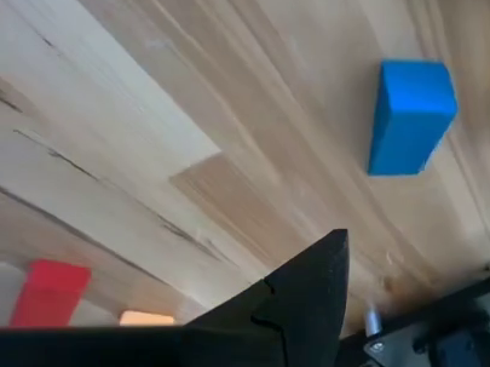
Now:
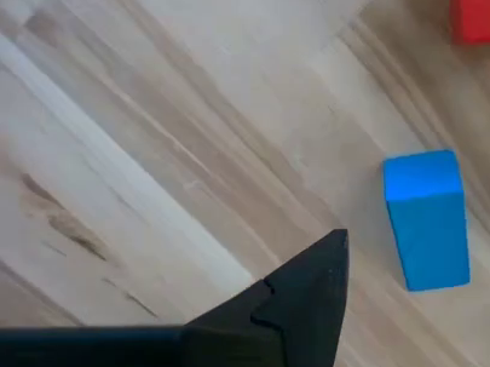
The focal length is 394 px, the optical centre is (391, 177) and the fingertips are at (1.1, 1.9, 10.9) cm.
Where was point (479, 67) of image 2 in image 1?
out of view
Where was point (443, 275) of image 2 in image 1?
[401, 167]
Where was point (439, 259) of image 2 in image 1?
[404, 157]
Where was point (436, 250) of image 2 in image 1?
[409, 151]
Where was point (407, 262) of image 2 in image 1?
[376, 155]
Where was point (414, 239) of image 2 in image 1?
[392, 141]
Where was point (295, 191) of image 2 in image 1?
[284, 75]
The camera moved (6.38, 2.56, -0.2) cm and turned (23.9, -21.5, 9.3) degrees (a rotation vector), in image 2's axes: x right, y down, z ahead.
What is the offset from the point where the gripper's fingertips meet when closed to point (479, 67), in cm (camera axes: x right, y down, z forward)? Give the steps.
Match in image 1: out of view, so can't triangulate
Estimated depth: about 16.3 cm
Right of the camera = (x - centre x) * depth / focal length = (479 - 391) * 16.3 / 394 = 3.6 cm
Down from the camera = (y - centre y) * depth / focal length = (67 - 177) * 16.3 / 394 = -4.6 cm
From the fingertips = (right, down, depth) - fingertips = (3.6, -4.6, 16.3) - (1.1, 1.9, 10.9) = (2.5, -6.5, 5.4) cm
If I closed now, would that point be between the fingertips? no
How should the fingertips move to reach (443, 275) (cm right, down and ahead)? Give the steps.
Match in image 1: (401, 167)
Lens distortion: small
Corrected for the turn = (401, 167) rotated by (-23.9, 21.5, -9.3) degrees = (580, 333)
Disparity in x = 580 - 443 = 137 px
Pixels from centre = 580 - 391 = 189 px
Depth = (focal length * move right - pixels from centre * move ahead) / disparity = (394 * 6.38 - 189 * (-0.2)) / 137 = (2513.72 - (-37.8)) / 137 = 2551.52 / 137 = 18.6 cm
Right of the camera = (x - centre x) * depth / focal length = (443 - 391) * 18.6 / 394 = 2.5 cm
Down from the camera = (y - centre y) * depth / focal length = (275 - 177) * 18.6 / 394 = 4.6 cm
From the fingertips = (right, down, depth) - fingertips = (2.5, 4.6, 18.6) - (1.1, 1.9, 10.9) = (1.4, 2.7, 7.7) cm
If I closed now, would that point be between the fingertips? no
